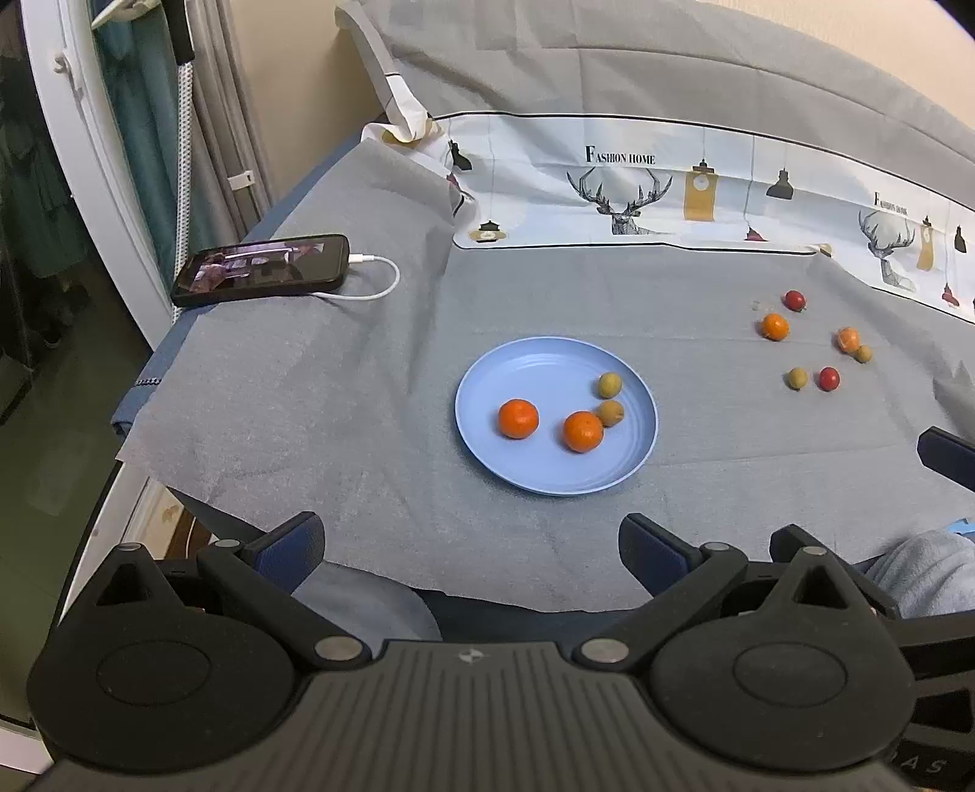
Reading the scene left to right like a line of text, which comes first, the orange fruit @ (516, 416) or the black phone?
=> The black phone
In 'from the camera, the orange fruit @ (516, 416) is on the ___ of the black phone', which option is correct, left or right?
=> Right
